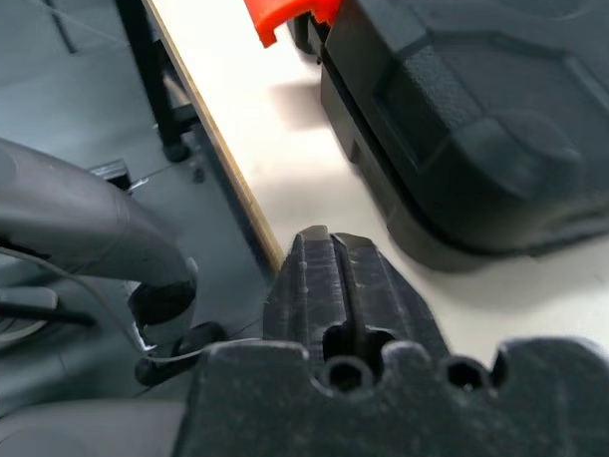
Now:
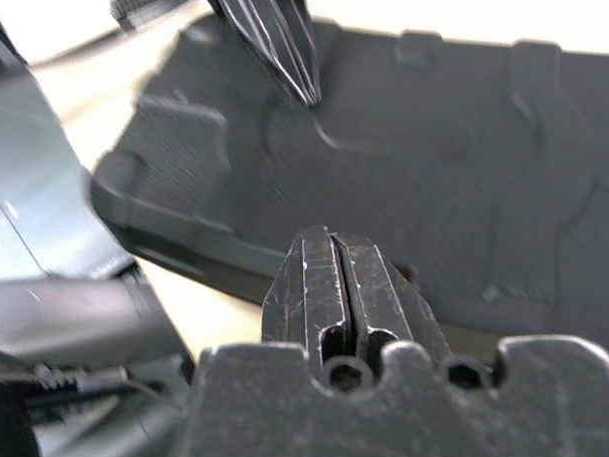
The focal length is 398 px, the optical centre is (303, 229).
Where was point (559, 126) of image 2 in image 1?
out of view
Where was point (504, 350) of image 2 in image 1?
on the gripper
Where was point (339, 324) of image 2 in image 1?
on the gripper
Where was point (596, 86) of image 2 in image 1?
out of view
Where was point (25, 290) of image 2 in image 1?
[4, 150]
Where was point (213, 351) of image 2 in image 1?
on the gripper
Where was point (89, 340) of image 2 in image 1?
[61, 226]
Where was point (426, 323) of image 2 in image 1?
on the gripper
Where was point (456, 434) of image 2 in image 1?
on the gripper
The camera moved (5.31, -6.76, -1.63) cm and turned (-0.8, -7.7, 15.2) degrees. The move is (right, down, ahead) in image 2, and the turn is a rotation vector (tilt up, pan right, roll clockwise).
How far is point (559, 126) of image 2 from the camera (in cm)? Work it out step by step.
Same point in image 1: out of view, so can't triangulate
Depth by eye ~ 14.4 cm
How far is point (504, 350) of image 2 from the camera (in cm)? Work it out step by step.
Same point in image 1: it moves with the camera, so can't triangulate
Depth by eye ~ 5.2 cm
